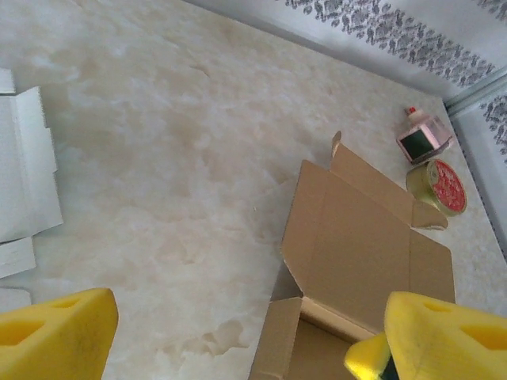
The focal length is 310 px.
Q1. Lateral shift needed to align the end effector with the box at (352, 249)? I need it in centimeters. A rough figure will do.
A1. 10cm to the right to line up with the box at (352, 249).

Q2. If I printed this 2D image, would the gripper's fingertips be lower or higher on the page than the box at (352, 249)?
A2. In the 2D image, the gripper's fingertips appear lower than the box at (352, 249).

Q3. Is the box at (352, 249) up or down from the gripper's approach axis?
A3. To aim directly at the box at (352, 249), the end effector must shift, in its own frame, down.

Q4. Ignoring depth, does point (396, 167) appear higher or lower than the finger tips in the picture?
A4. Point (396, 167) is higher in the picture.

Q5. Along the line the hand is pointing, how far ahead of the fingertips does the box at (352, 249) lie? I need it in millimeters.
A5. Something like 192mm.

